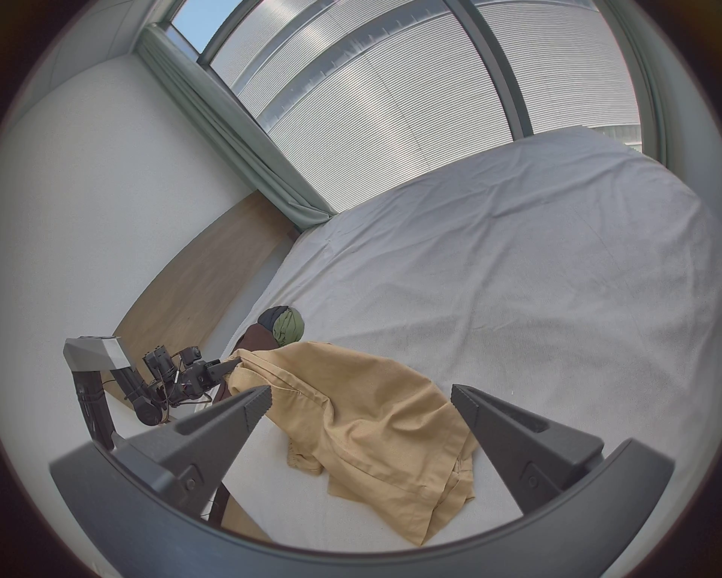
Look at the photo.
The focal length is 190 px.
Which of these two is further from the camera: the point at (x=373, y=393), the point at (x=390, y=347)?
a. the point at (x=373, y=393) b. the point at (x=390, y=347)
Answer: b.
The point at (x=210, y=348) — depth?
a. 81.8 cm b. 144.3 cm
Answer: a.
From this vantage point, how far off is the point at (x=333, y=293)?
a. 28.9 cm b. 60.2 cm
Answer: b.
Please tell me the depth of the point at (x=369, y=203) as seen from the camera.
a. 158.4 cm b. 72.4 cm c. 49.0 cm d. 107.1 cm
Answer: d.
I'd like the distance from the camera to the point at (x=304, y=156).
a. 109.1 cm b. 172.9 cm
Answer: a.
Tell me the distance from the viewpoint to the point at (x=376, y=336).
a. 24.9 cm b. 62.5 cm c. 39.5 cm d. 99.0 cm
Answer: c.
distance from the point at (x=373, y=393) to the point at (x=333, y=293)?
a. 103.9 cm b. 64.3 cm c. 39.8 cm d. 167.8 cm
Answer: c.
